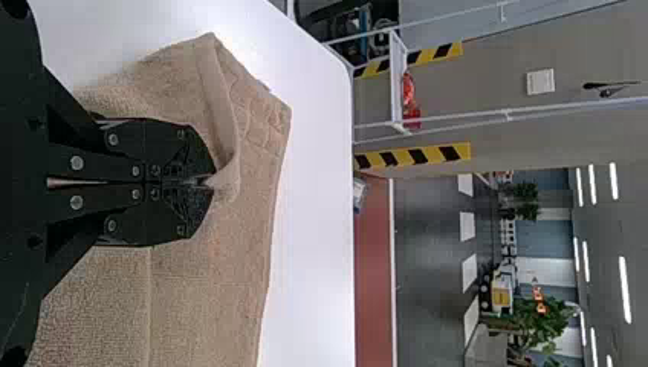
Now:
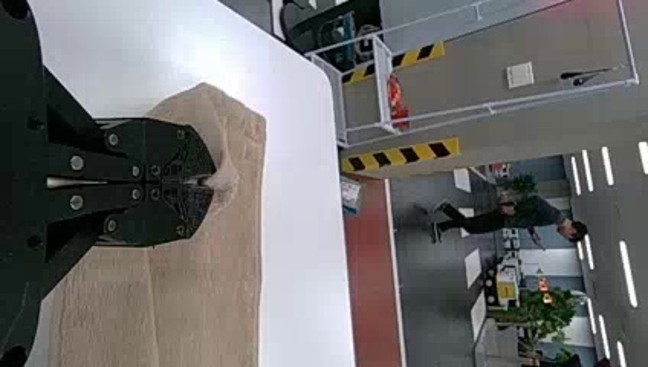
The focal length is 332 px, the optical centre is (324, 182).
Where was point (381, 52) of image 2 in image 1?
[397, 48]
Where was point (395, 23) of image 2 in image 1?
[413, 19]
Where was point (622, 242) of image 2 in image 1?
[621, 257]
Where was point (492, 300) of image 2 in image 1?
[486, 306]
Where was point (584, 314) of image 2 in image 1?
[576, 325]
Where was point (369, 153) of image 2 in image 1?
[376, 152]
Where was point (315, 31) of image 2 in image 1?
[329, 21]
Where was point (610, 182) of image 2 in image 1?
[615, 197]
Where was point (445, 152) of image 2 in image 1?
[455, 156]
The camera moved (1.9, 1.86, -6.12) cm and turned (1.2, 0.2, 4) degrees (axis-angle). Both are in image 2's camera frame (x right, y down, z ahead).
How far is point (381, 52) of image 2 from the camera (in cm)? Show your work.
Match in image 1: (397, 48)
Lens distortion: small
With the camera's turn undone = (397, 48) rotated by (-1.2, -0.2, -4) degrees = (386, 51)
Parallax in x = 386 − 381 = 5 px, too small to triangulate
Depth by eye ≈ 198.9 cm
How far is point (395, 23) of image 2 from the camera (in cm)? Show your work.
Match in image 1: (413, 19)
Lens distortion: small
With the camera's turn undone = (413, 19) rotated by (-1.2, -0.2, -4) degrees = (400, 22)
Parallax in x = 400 − 395 = 5 px, too small to triangulate
Depth by eye ≈ 217.3 cm
